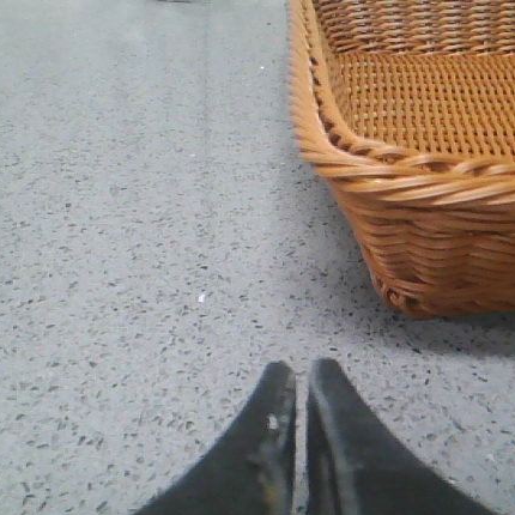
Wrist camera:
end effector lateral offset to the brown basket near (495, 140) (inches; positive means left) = -4.1
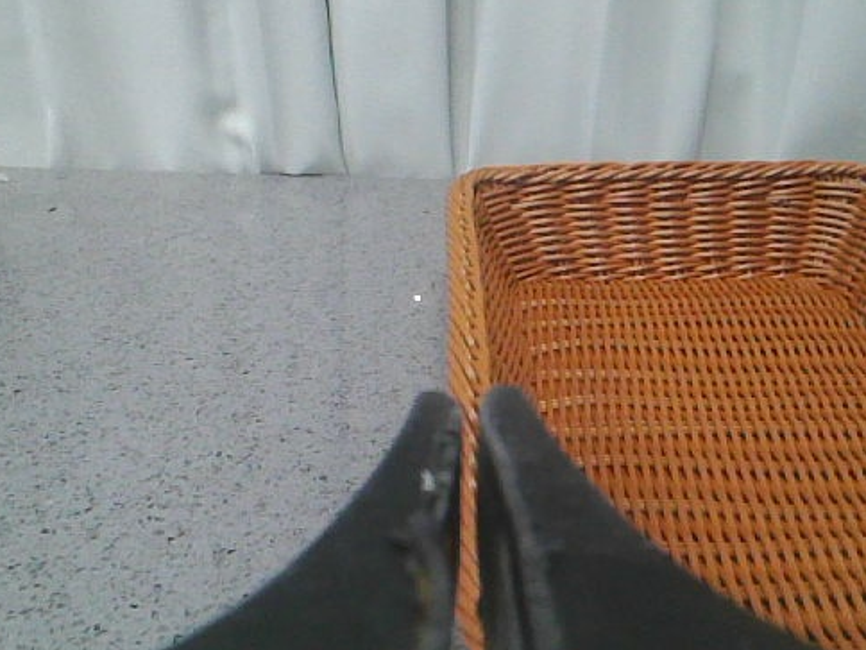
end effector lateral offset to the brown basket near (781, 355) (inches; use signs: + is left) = -5.8
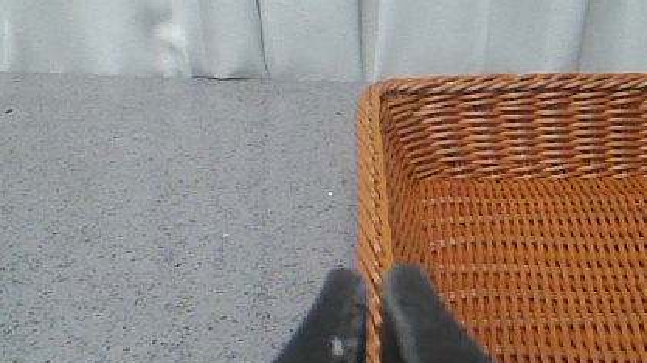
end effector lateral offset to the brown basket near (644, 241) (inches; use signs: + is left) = -5.8
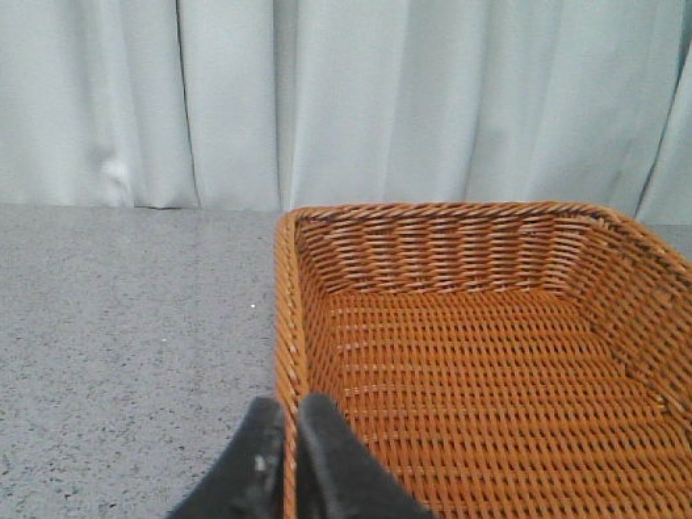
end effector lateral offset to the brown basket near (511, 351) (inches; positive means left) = -5.5
